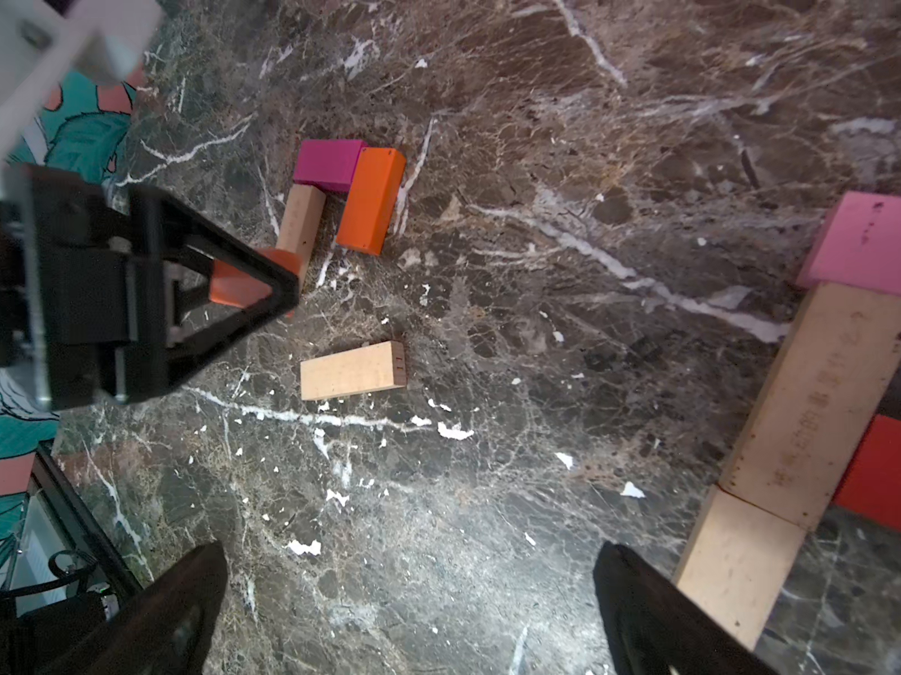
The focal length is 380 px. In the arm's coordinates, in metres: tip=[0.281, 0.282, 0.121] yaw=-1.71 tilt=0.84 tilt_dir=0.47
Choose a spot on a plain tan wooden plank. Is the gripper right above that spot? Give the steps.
Plain tan wooden plank: at (368, 369)
Going straight down, the gripper lands at: (527, 497)
Gap right in the picture ~ -0.087 m
Gap up in the picture ~ 0.063 m
Picture right, in the arm's axes = (cos(yaw), sin(yaw)) = (cos(-1.71), sin(-1.71)) = (-0.139, -0.990)
Picture up, in the arm's axes = (-sin(yaw), cos(yaw)) = (0.990, -0.139)
Move = gap right * picture right + gap up * picture up = -0.087 * (-0.139, -0.990) + 0.063 * (0.990, -0.139) = (0.074, 0.077) m
Target = tip + move = (0.281, 0.282) + (0.074, 0.077) = (0.355, 0.359) m
Distance to move = sqrt(0.074**2 + 0.077**2) = 0.107 m
Lined up (within 0.02 m)? 0.107 >= 0.02, so no
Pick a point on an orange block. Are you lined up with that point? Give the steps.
Orange block: at (379, 170)
Going straight down, the gripper lands at: (527, 497)
Gap right in the picture ~ -0.077 m
Gap up in the picture ~ 0.179 m
Picture right, in the arm's axes = (cos(yaw), sin(yaw)) = (cos(-1.71), sin(-1.71)) = (-0.139, -0.990)
Picture up, in the arm's axes = (-sin(yaw), cos(yaw)) = (0.990, -0.139)
Move = gap right * picture right + gap up * picture up = -0.077 * (-0.139, -0.990) + 0.179 * (0.990, -0.139) = (0.188, 0.051) m
Target = tip + move = (0.281, 0.282) + (0.188, 0.051) = (0.469, 0.333) m
Distance to move = sqrt(0.188**2 + 0.051**2) = 0.195 m
Lined up (within 0.02 m)? 0.195 >= 0.02, so no
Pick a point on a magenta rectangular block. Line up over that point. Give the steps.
Magenta rectangular block: at (327, 160)
Going straight down, the gripper lands at: (527, 497)
Gap right in the picture ~ -0.121 m
Gap up in the picture ~ 0.200 m
Picture right, in the arm's axes = (cos(yaw), sin(yaw)) = (cos(-1.71), sin(-1.71)) = (-0.139, -0.990)
Picture up, in the arm's axes = (-sin(yaw), cos(yaw)) = (0.990, -0.139)
Move = gap right * picture right + gap up * picture up = -0.121 * (-0.139, -0.990) + 0.200 * (0.990, -0.139) = (0.215, 0.092) m
Target = tip + move = (0.281, 0.282) + (0.215, 0.092) = (0.496, 0.374) m
Distance to move = sqrt(0.215**2 + 0.092**2) = 0.234 m
Already lined up (within 0.02 m)? 0.234 >= 0.02, so no
